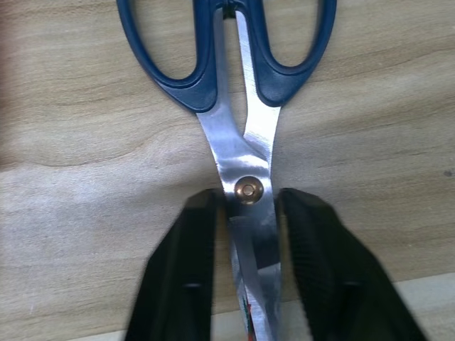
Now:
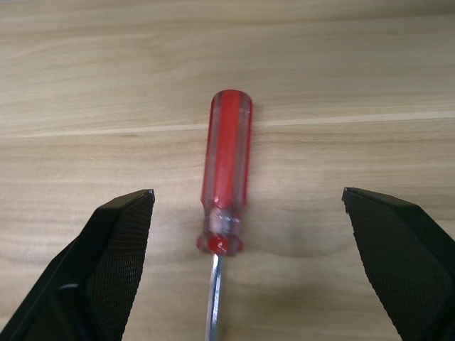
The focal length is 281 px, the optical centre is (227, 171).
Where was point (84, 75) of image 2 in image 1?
out of view
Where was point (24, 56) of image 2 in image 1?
out of view
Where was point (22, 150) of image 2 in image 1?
out of view
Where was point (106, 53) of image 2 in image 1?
out of view
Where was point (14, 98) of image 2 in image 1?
out of view
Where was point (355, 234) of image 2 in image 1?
on the gripper
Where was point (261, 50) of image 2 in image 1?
out of view
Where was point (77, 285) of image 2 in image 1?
on the gripper
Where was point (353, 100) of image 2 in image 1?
out of view
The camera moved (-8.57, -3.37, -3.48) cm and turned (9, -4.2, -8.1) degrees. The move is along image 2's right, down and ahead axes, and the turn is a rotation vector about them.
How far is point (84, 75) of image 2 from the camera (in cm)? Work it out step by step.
Match in image 1: out of view, so can't triangulate
Estimated depth ~ 18.1 cm
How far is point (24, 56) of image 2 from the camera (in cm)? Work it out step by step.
Match in image 1: out of view, so can't triangulate
Estimated depth ~ 18.9 cm
